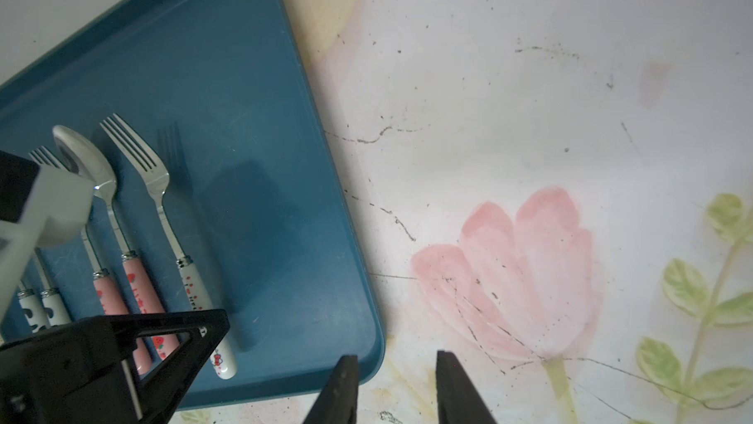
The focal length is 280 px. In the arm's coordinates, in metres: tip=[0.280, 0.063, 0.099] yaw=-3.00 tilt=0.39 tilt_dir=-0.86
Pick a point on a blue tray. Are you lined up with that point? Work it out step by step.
Blue tray: at (186, 60)
Going straight down, the gripper lands at: (424, 276)
Offset right in the image ≈ -0.161 m
Offset up in the image ≈ 0.131 m
Image right, in the arm's axes = (cos(yaw), sin(yaw)) = (cos(-3.00), sin(-3.00)) = (-0.990, -0.141)
Image up, in the arm's axes = (-sin(yaw), cos(yaw)) = (0.141, -0.990)
Move = offset right * image right + offset up * image up = -0.161 * (-0.990, -0.141) + 0.131 * (0.141, -0.990) = (0.178, -0.107) m
Target = tip + move = (0.280, 0.063) + (0.178, -0.107) = (0.458, -0.044) m
Distance to move = sqrt(0.178^2 + (-0.107)^2) = 0.208 m
Lined up (within 0.02 m)? 0.208 >= 0.02, so no
